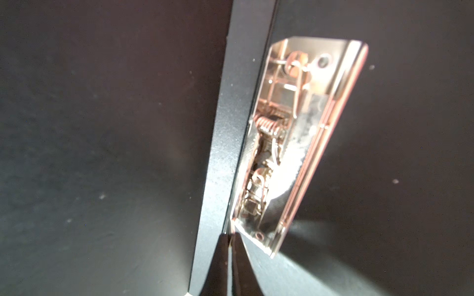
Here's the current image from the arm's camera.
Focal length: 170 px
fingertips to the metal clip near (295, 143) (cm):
6.4
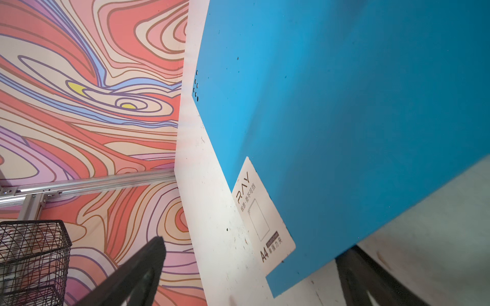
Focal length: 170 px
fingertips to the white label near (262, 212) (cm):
5.6
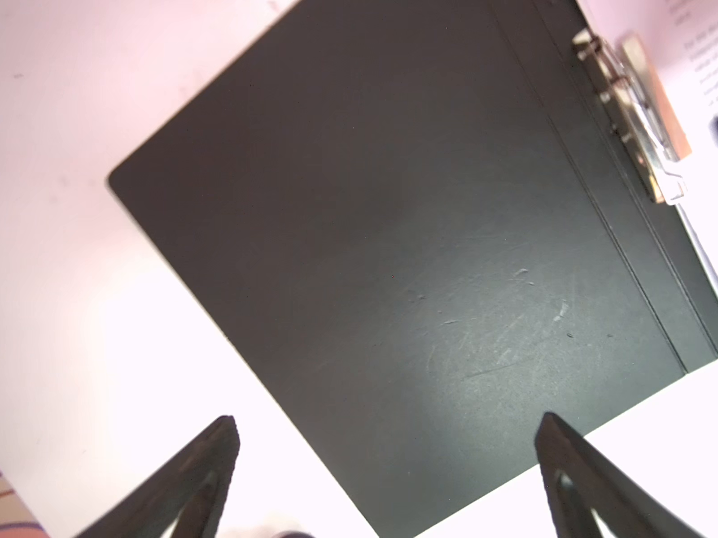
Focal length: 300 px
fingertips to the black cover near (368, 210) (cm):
12.0
